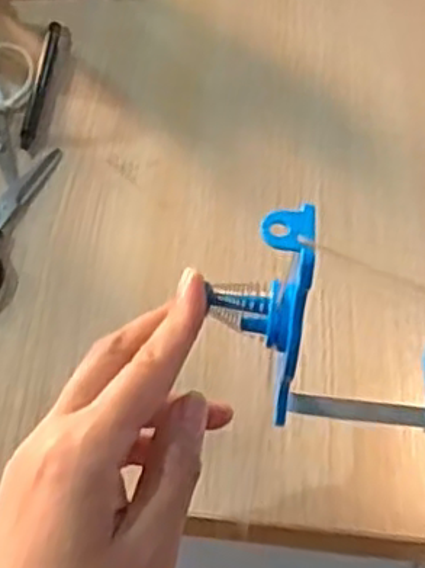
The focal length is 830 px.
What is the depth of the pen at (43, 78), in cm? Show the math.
Edges: (57, 22), (23, 150)
Actual size across the line of sight ≈ 9.6 cm
Apparent size = √((57 − 23)² + (150 − 22)²) = 132 px
Distance from the camera = focal length × actual size ÷ apparent size = 830 × 9.6 ÷ 132 = 60.4 cm
